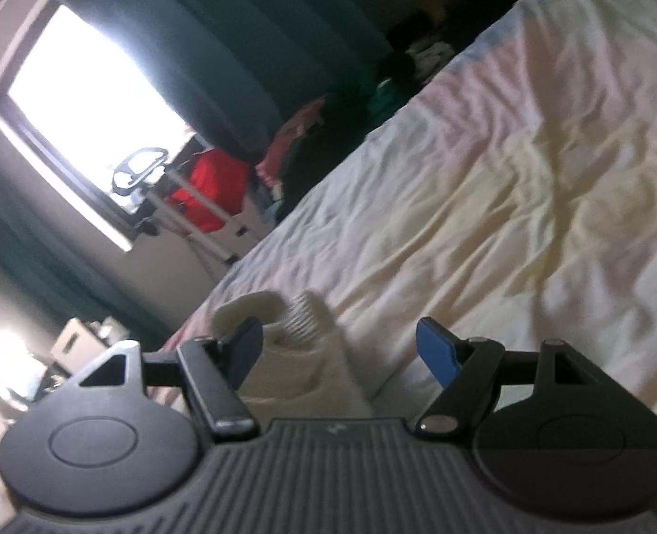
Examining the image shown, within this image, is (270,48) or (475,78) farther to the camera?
(270,48)

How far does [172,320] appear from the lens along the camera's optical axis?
2026 mm

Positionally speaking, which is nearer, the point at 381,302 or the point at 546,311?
the point at 546,311

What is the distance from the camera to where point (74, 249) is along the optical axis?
5.767 ft

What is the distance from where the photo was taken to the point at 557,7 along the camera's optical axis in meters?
0.38

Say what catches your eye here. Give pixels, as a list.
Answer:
- garment [300,349]

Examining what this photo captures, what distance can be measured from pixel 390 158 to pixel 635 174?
366 mm

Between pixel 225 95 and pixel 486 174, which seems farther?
pixel 225 95

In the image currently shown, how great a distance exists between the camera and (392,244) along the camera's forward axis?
1.296ft

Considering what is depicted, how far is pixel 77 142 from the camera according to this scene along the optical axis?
154.7 cm

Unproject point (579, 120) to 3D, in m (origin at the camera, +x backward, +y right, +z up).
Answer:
(-0.270, 0.257, 0.147)

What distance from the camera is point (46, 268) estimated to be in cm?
167.3

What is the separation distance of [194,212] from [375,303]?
1.17 m

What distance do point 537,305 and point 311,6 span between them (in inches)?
65.78

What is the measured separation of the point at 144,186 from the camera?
113.6 centimetres

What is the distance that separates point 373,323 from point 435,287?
0.234 feet

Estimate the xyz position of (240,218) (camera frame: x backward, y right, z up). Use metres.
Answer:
(-1.427, -0.367, 0.202)

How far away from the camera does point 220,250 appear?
128.2cm
